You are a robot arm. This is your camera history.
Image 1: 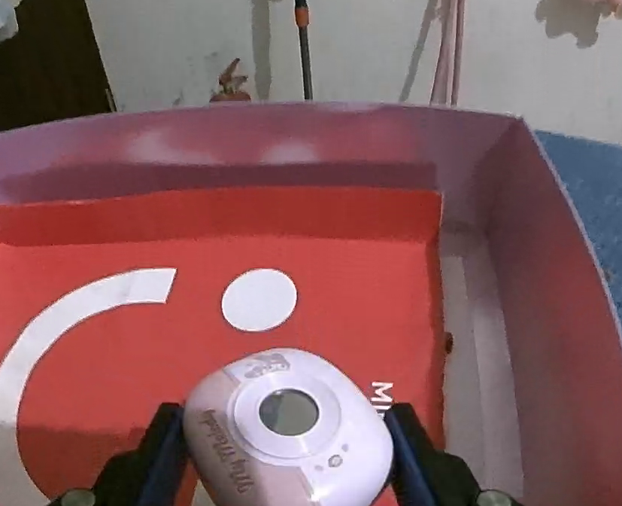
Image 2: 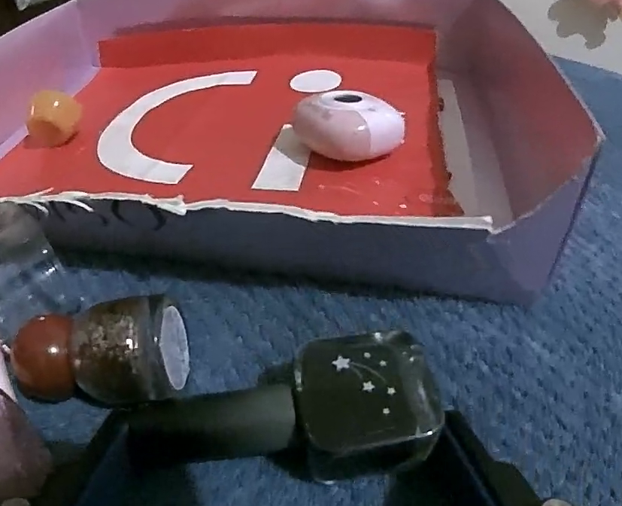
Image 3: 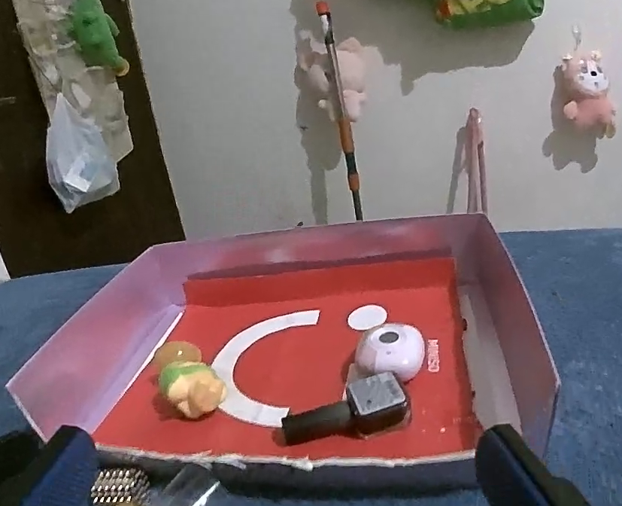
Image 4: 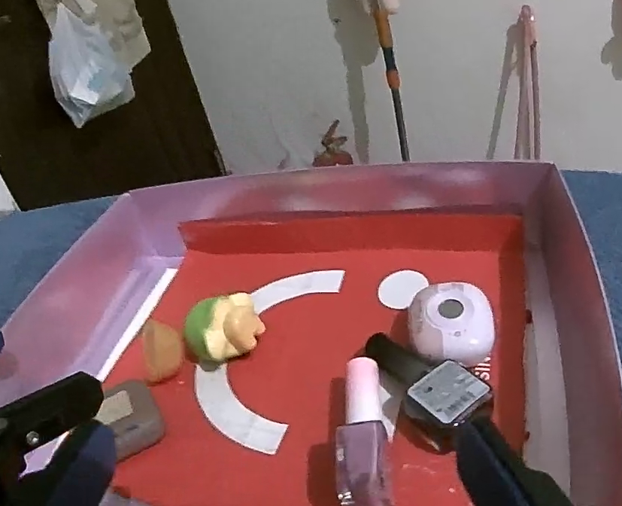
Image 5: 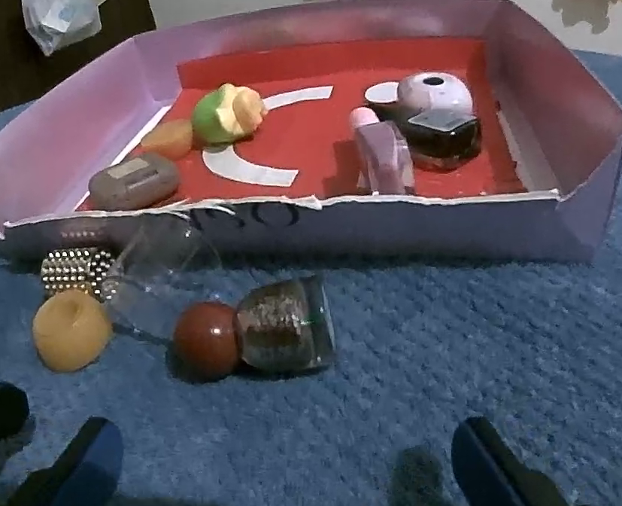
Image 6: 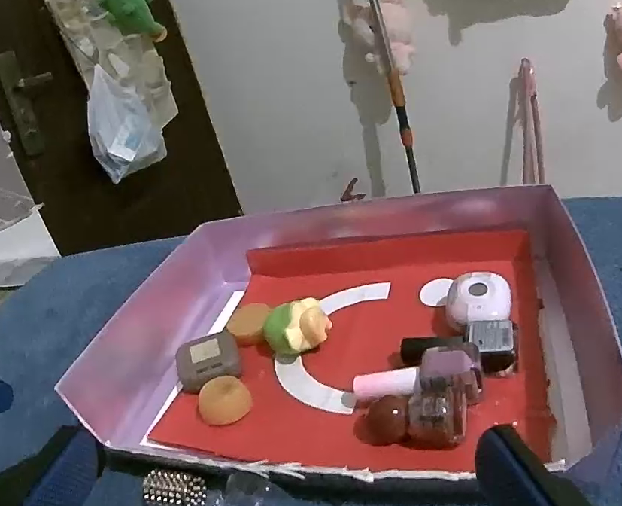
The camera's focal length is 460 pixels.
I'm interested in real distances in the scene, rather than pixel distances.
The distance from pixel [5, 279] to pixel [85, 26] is 69 cm.
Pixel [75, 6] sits 98 cm from the camera.
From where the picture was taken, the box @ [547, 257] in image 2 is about 13 cm away.
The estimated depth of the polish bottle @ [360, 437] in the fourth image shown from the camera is 18 cm.
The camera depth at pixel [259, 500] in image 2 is 11 cm.
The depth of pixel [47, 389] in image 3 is 28 cm.
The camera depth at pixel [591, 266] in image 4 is 18 cm.
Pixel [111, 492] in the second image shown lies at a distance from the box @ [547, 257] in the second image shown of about 14 cm.
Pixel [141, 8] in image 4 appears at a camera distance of 120 cm.
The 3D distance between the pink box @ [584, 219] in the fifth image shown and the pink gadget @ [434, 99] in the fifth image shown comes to 13 cm.
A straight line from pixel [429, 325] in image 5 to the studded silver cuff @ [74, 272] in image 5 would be 15 cm long.
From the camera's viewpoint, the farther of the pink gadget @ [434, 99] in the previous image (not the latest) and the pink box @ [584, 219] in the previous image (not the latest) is the pink gadget.
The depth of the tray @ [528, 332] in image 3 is 23 cm.
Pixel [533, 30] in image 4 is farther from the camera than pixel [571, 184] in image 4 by 66 cm.
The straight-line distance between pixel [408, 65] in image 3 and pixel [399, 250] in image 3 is 109 cm.
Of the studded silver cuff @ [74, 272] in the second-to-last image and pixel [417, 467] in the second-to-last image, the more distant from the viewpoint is the studded silver cuff @ [74, 272] in the second-to-last image.
